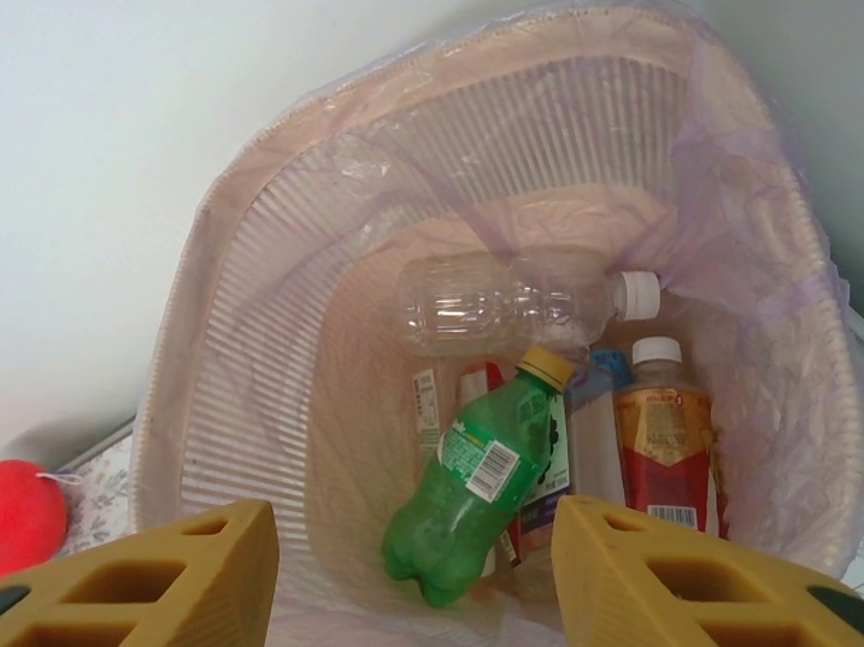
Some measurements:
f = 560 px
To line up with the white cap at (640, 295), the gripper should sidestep right.
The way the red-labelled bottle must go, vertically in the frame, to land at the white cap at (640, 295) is up.
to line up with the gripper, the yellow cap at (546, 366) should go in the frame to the left.
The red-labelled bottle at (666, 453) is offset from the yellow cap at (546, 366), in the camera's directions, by 6.6 centimetres right, 4.9 centimetres down and 1.2 centimetres back.
